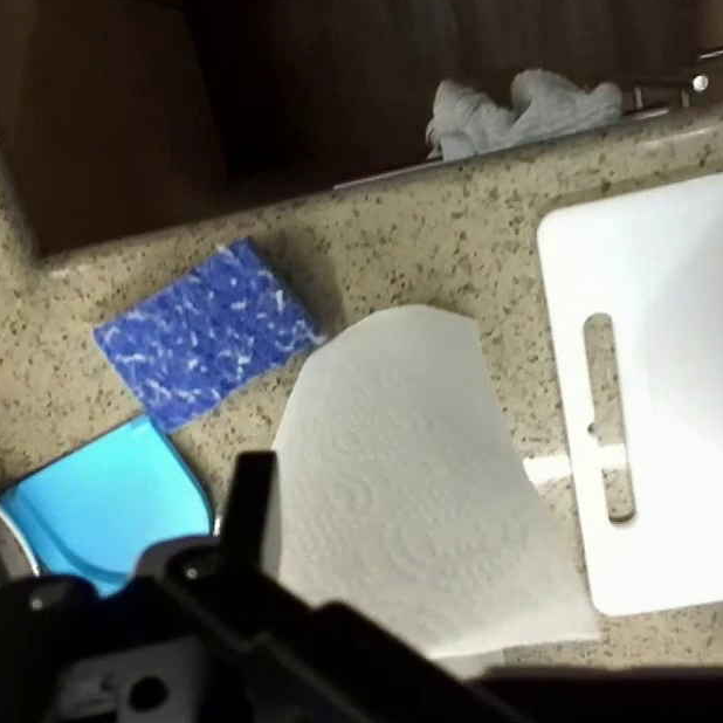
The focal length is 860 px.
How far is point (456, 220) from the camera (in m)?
0.44
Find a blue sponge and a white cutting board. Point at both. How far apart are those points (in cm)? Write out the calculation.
Blue sponge: at (224, 328), depth ≈ 44.3 cm
White cutting board: at (691, 257), depth ≈ 44.1 cm
Offset in the image plane ≈ 24.3 cm
Depth offset = 44.3 - 44.1 = 0.2 cm
Total distance = sqrt(offset in the image plane^2 + depth offset^2) = sqrt(24.3^2 + 0.2^2) = 24.3 cm
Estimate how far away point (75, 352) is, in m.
0.47
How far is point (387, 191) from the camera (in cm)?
44.2
